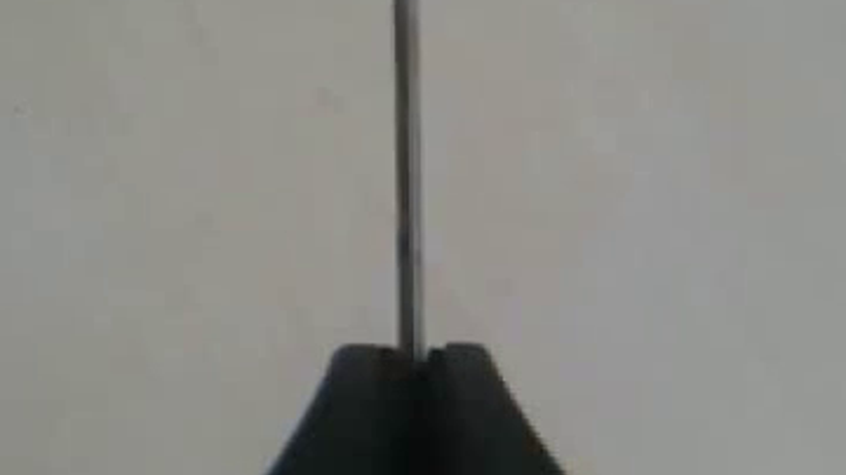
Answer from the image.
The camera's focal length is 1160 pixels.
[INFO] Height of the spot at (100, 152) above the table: 0.0 cm
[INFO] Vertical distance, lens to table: 24.6 cm
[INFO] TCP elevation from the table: 12.6 cm
